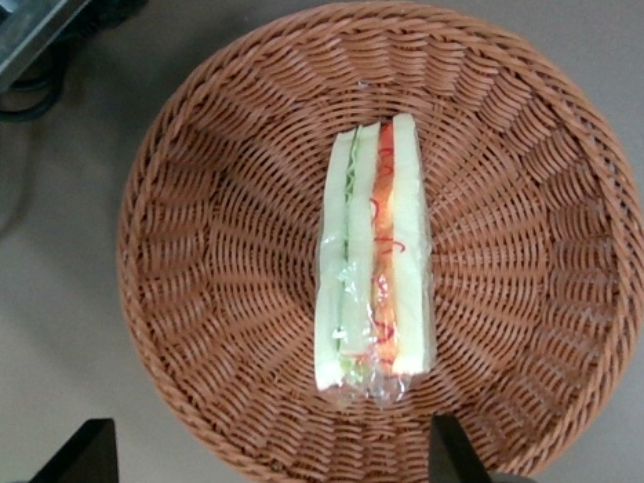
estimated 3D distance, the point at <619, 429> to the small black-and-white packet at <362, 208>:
not in view
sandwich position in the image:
<377, 258>
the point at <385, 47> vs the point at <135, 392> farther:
the point at <135, 392>
